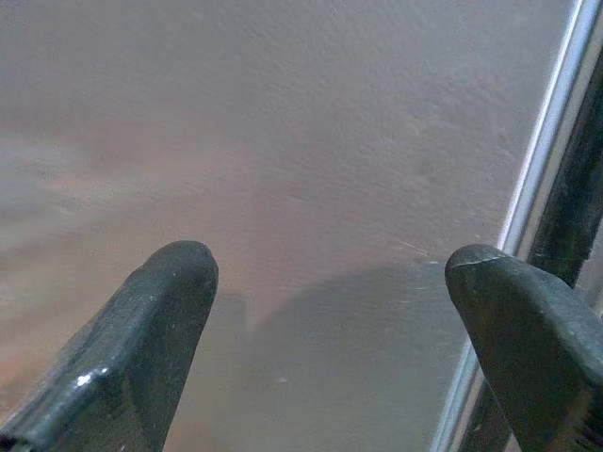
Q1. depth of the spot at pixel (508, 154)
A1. 0.114 m

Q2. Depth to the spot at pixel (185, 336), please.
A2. 0.079 m

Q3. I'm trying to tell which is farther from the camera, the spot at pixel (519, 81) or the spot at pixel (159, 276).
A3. the spot at pixel (519, 81)

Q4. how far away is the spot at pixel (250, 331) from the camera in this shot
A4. 0.176 m

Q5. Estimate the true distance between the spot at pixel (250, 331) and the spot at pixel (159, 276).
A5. 0.109 m

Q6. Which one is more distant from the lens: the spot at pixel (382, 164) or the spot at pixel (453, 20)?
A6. the spot at pixel (382, 164)

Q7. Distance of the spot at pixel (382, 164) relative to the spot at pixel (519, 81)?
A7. 0.045 m

